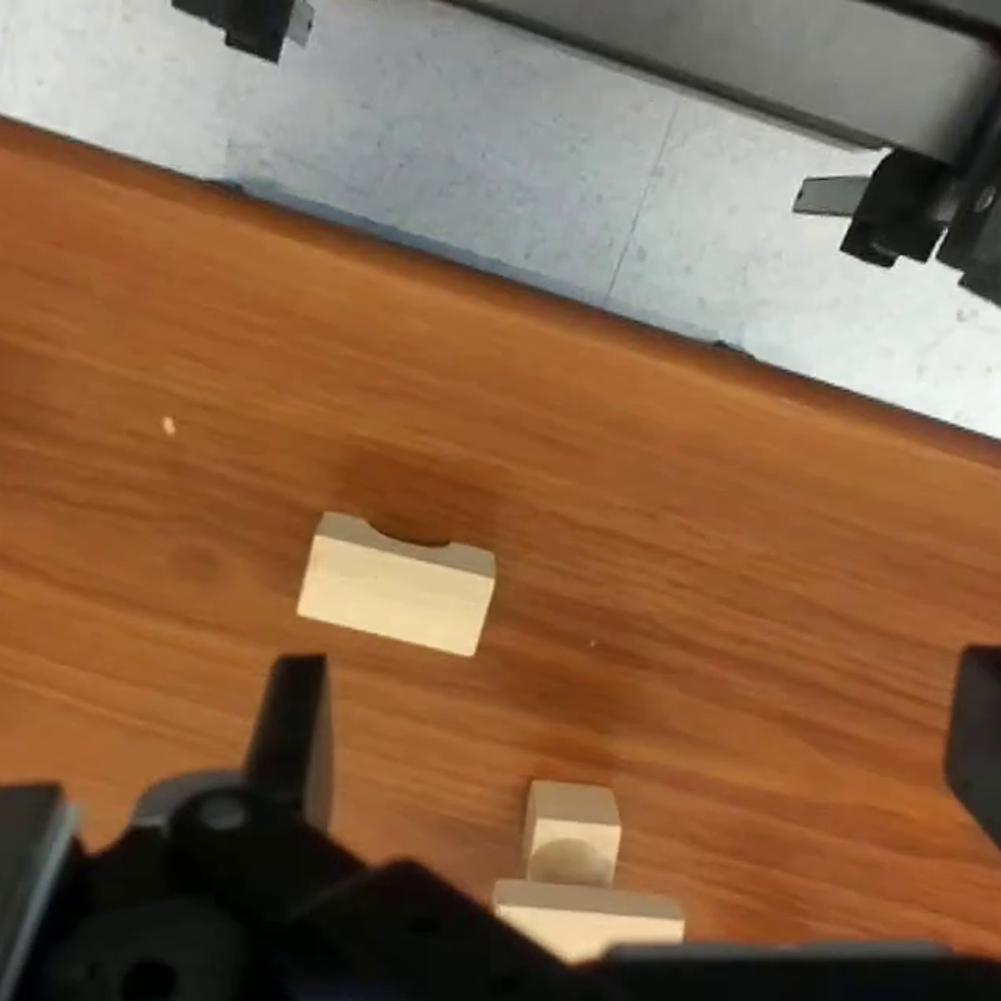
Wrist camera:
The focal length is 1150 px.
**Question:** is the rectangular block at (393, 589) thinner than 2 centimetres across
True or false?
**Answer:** False

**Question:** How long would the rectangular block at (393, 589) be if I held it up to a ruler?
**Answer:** 6.2 centimetres

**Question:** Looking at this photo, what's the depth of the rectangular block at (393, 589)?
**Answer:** 38.4 centimetres

